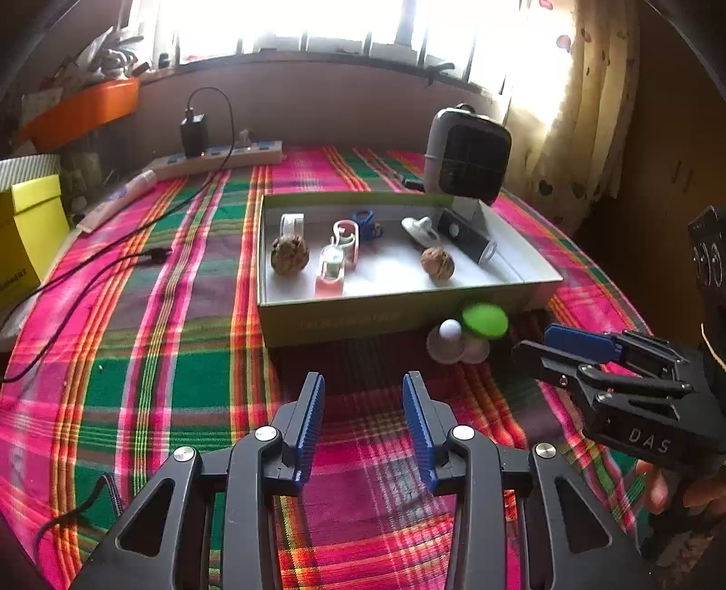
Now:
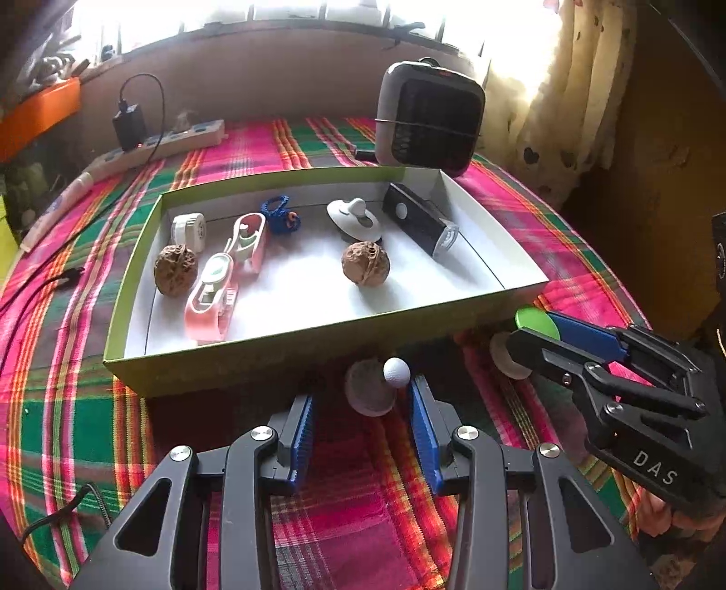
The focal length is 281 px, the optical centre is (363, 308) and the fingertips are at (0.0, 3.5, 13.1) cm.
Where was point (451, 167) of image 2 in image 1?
[487, 198]
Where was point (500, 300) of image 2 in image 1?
[529, 291]
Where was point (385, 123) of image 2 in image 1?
[434, 159]
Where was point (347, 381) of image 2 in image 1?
[427, 341]
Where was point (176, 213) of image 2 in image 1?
[279, 212]
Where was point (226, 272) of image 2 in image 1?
[342, 259]
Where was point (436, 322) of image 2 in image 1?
[490, 301]
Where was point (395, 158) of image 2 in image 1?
[441, 189]
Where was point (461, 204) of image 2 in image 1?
[496, 226]
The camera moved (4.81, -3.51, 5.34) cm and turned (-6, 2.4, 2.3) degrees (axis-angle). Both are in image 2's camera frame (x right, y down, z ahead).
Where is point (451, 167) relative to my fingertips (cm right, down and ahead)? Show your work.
In image 1: (487, 198)
Lens distortion: too large to triangulate
Estimated depth ≈ 28.0 cm
Right of the camera ≈ 10.1 cm
Down from the camera ≈ -16.2 cm
Offset = (right, down, depth) - fingertips = (10.1, -16.2, 28.0) - (0.0, 3.5, 13.1) = (10.1, -19.7, 14.9) cm
Would closing now pinch that exact spot? no
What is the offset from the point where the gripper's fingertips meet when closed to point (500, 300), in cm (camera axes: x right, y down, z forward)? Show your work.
In image 1: (529, 291)
Lens distortion: too large to triangulate
Estimated depth ≈ 14.0 cm
Right of the camera ≈ 7.5 cm
Down from the camera ≈ -0.5 cm
Offset = (right, down, depth) - fingertips = (7.5, -0.5, 14.0) - (0.0, 3.5, 13.1) = (7.5, -4.0, 0.9) cm
Would closing now pinch that exact spot? no
